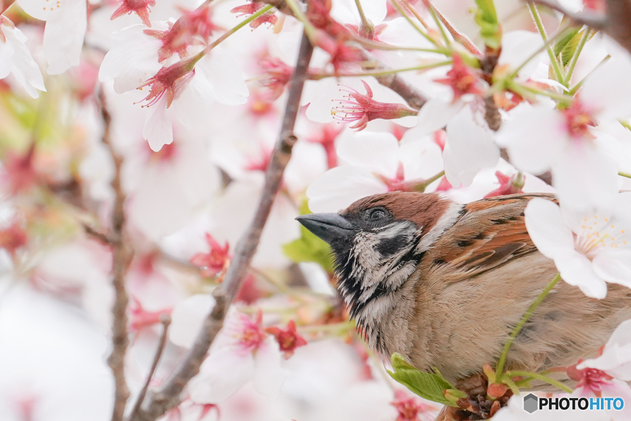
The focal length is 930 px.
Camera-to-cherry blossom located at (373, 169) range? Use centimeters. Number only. 18
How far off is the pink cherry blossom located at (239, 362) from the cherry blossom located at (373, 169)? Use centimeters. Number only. 5
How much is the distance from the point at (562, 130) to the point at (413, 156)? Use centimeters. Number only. 6
